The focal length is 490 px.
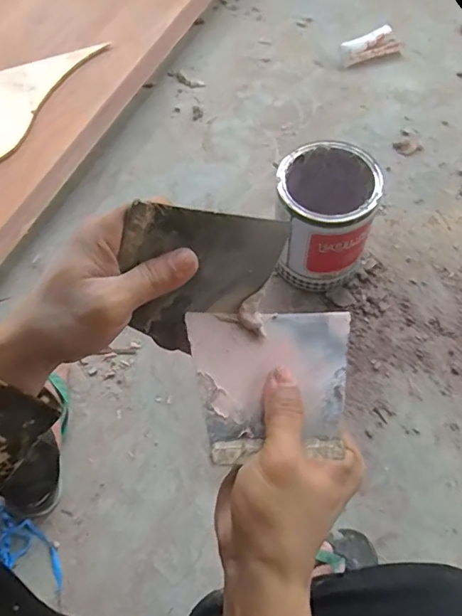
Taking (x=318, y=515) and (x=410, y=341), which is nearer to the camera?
(x=318, y=515)

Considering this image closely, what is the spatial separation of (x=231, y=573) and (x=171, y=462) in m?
0.498

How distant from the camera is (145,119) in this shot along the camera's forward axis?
1048 millimetres

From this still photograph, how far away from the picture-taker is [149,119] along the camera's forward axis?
1.046 metres

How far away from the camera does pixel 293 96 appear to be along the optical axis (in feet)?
3.505

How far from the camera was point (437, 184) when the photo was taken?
0.960 meters

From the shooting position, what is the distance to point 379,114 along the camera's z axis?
3.421 feet

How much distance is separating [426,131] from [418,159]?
0.077 meters

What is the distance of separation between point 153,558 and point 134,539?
0.039 m

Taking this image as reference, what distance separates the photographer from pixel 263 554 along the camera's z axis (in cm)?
27.8

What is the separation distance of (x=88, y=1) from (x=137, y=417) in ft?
2.900

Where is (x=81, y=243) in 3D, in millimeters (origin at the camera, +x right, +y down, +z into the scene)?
(-89, -38, 291)

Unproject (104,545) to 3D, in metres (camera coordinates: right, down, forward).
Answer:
(-0.187, 0.353, 0.730)

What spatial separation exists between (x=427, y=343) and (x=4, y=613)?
0.709m

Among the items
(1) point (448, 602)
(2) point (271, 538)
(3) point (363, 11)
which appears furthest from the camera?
(3) point (363, 11)

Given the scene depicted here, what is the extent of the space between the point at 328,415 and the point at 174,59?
103.4cm

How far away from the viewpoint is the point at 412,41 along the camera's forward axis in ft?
3.645

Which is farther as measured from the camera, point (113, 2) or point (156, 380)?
point (113, 2)

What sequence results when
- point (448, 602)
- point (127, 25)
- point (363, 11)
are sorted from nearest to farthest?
point (448, 602), point (127, 25), point (363, 11)

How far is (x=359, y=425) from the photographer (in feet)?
2.623

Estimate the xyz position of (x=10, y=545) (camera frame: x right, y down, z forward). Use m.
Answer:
(-0.323, 0.347, 0.720)

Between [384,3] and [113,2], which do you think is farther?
[384,3]

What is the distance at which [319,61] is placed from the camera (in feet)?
3.658
